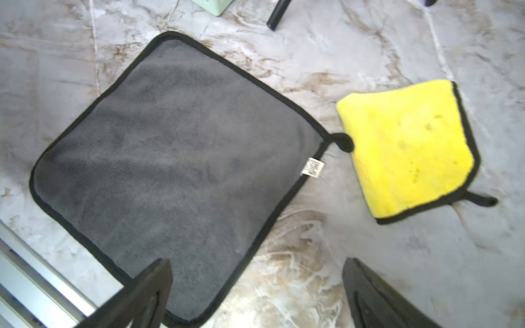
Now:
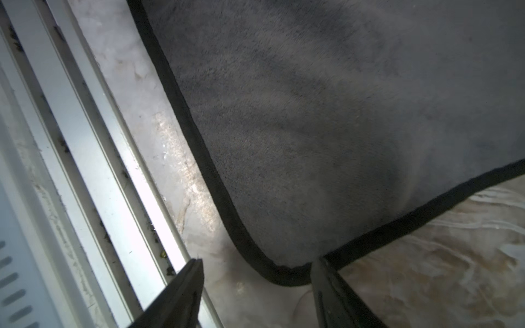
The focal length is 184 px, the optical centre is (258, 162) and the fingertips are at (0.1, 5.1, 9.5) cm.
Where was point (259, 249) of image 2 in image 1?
[177, 317]
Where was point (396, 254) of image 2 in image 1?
[252, 271]
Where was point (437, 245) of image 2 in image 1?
[270, 254]
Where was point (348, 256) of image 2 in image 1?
[228, 288]
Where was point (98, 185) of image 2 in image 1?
out of view
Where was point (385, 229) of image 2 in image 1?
[241, 262]
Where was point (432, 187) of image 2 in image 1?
[256, 226]
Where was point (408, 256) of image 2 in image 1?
[259, 269]
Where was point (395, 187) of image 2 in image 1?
[235, 240]
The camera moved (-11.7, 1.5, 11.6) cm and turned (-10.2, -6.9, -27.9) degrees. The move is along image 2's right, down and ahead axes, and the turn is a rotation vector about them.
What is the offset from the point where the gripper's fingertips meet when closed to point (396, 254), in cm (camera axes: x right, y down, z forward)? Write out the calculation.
Same point in image 1: (252, 271)
Lens distortion: small
Without the rotation = (252, 271) rotated by (10.2, 6.9, 27.9) degrees = (234, 222)
Disparity in x = 234 - 396 = -162 px
Pixels from centre = 234 - 258 = -24 px
Depth = (focal length * move right - pixels from centre * move ahead) / disparity = (184 * (-11.7) - (-24) * 11.6) / (-162) = (-2152.8 - (-278.4)) / (-162) = -1874.4 / (-162) = 11.6 cm
Right of the camera ~ 8.8 cm
Down from the camera ~ 5.3 cm
From the fingertips = (right, down, depth) - fingertips = (8.8, 5.3, 11.6) - (0.1, 5.1, 9.5) = (8.7, 0.2, 2.1) cm
Between the fingers? no
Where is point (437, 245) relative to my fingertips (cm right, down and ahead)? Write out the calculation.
Same point in image 1: (270, 254)
Lens distortion: small
Without the rotation = (270, 254) rotated by (10.2, 6.9, 27.9) degrees = (256, 218)
Disparity in x = 256 - 437 = -181 px
Pixels from centre = 256 - 258 = -2 px
Depth = (focal length * move right - pixels from centre * move ahead) / disparity = (184 * (-11.7) - (-2) * 11.6) / (-181) = (-2152.8 - (-23.2)) / (-181) = -2129.6 / (-181) = 11.8 cm
Right of the camera ~ 11.5 cm
Down from the camera ~ 5.0 cm
From the fingertips = (right, down, depth) - fingertips = (11.5, 5.0, 11.8) - (0.1, 5.1, 9.5) = (11.4, -0.1, 2.3) cm
Between the fingers? no
